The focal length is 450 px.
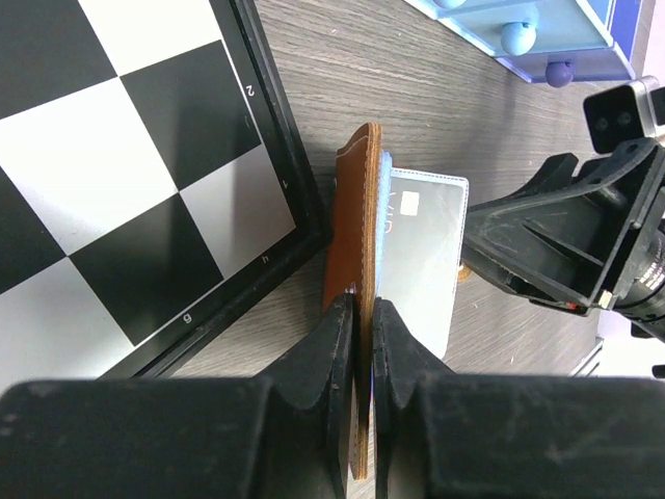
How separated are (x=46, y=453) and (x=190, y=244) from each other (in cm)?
12.1

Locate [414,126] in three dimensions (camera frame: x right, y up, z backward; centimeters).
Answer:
(4.7, 7.1, -25.5)

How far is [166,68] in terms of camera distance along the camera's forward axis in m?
0.133

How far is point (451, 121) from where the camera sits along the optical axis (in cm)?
28.0

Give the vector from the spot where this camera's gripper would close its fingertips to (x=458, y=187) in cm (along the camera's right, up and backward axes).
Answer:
(4.3, 4.4, -3.2)

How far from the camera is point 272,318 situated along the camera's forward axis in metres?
0.207

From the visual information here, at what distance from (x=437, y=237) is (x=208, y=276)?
90 mm

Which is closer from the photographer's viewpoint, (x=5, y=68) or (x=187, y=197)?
(x=5, y=68)

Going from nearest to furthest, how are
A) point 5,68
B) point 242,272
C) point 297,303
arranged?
point 5,68 < point 242,272 < point 297,303

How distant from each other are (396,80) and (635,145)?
0.136 m

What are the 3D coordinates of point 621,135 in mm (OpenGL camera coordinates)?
(188, 74, -276)

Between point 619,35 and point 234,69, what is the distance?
0.294 metres

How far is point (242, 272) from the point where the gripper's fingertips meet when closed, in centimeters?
4.5

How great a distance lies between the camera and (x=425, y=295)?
18.5 cm

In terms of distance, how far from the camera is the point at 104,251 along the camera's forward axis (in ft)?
0.428

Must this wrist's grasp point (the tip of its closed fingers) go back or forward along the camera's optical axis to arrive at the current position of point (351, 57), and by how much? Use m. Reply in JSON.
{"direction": "forward", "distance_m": 0.062}

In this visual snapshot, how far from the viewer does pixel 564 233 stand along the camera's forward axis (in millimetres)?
226

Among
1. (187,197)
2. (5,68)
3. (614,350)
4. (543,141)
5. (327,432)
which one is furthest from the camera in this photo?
(614,350)

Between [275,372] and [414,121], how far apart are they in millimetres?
203

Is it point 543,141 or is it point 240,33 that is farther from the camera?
point 543,141

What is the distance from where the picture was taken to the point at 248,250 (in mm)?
165

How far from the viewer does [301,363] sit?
0.290ft

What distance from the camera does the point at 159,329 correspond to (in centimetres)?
14.7

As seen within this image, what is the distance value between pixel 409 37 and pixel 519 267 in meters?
0.135

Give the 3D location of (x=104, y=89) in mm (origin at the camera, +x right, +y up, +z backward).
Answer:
(-60, 42, -123)

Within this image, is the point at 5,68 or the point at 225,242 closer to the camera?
the point at 5,68

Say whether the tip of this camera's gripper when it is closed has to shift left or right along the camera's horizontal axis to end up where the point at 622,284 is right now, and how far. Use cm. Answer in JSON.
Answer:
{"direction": "right", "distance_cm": 14.3}
